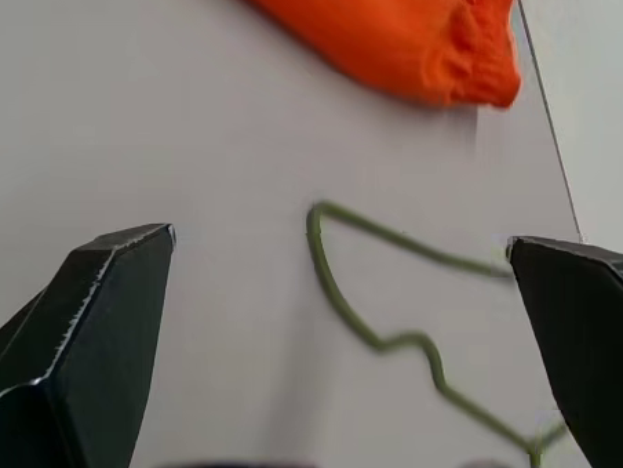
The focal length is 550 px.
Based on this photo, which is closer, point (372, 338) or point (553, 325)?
point (553, 325)

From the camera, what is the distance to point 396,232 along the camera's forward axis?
20.5 cm

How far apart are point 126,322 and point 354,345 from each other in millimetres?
118

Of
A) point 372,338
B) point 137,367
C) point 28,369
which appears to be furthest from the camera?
point 372,338

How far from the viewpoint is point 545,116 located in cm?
28.9

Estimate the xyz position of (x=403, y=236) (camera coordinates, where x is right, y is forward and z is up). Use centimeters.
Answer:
(3.5, 20.6, -0.1)

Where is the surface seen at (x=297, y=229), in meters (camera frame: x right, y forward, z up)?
(-0.005, 0.178, 0.002)

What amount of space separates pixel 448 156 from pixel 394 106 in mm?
34

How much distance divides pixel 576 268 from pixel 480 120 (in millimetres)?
190

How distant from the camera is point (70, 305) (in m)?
0.065

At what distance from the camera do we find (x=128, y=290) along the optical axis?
7.7cm

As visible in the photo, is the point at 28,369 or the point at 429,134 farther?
the point at 429,134

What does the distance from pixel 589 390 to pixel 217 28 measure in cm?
15.3

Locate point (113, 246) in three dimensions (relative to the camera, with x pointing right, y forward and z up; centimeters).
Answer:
(-2.8, 7.7, -0.2)

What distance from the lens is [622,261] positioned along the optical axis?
0.238ft

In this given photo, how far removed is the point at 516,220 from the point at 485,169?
2.8 centimetres

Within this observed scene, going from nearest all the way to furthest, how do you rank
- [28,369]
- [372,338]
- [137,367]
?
1. [28,369]
2. [137,367]
3. [372,338]

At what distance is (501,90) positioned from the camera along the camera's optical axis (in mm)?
231

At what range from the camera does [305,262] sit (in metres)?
0.178

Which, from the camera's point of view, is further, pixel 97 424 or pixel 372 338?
pixel 372 338

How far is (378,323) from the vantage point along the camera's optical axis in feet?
0.623

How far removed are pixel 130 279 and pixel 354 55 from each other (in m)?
0.148

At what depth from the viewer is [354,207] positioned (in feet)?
0.643
